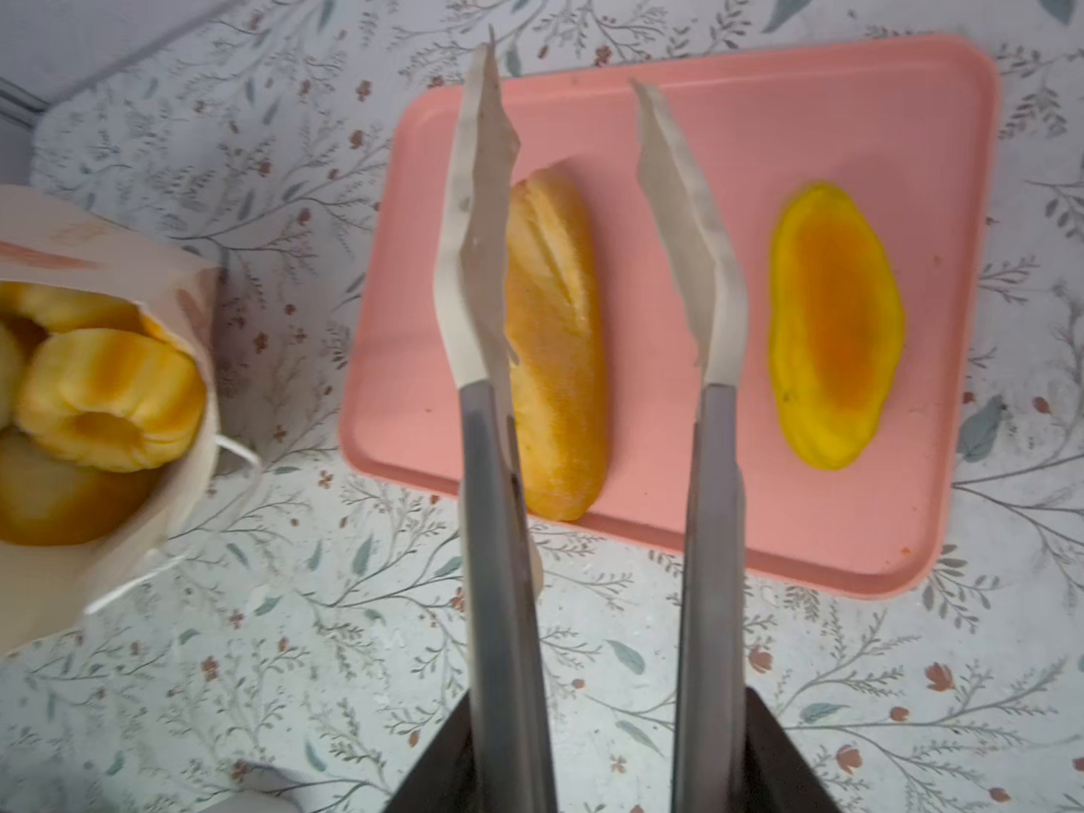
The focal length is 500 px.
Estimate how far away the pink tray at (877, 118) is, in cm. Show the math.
Actual size ≈ 28.2 cm
Edge pixels: (747, 53), (796, 582)
Size in the image = √((796 − 747)² + (582 − 53)²) = 531 px
Depth = focal length × actual size / size in the image = 500 × 28.2 / 531 = 26.6 cm
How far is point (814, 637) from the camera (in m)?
0.255
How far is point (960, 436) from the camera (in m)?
0.242
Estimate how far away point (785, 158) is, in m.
0.281
